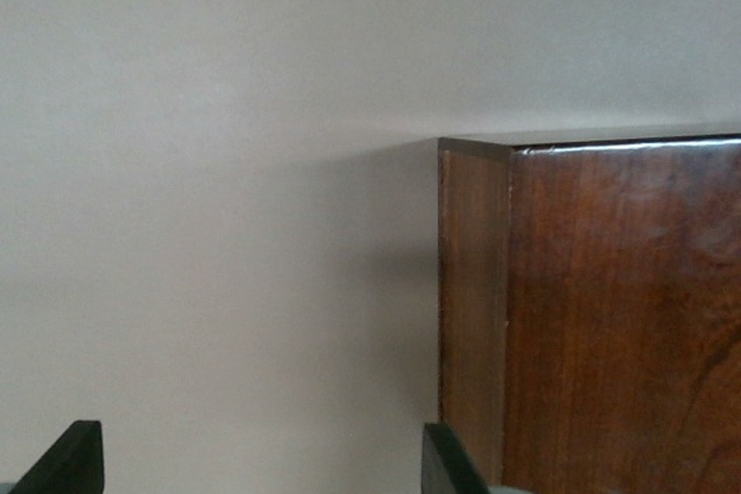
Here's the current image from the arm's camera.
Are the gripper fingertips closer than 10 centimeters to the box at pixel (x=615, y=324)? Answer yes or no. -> no
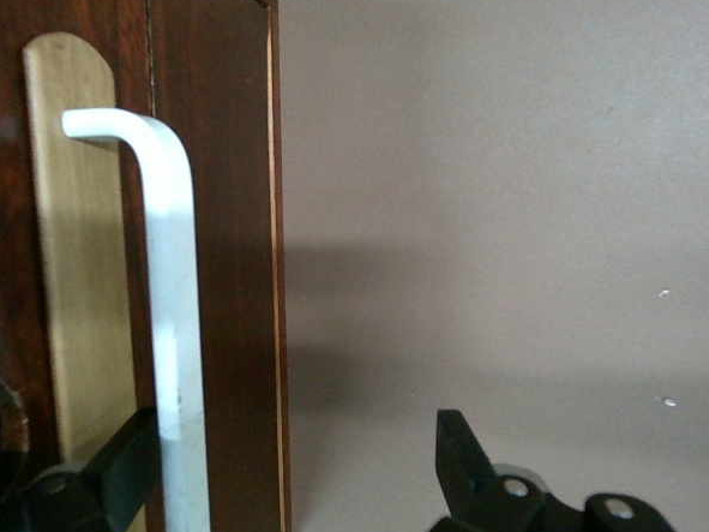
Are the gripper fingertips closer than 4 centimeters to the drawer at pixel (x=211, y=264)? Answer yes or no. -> no
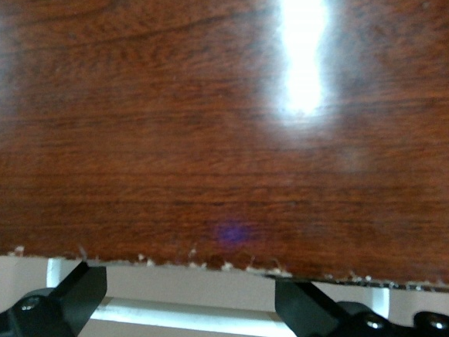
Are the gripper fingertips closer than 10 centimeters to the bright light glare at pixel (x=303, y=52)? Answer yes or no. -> no
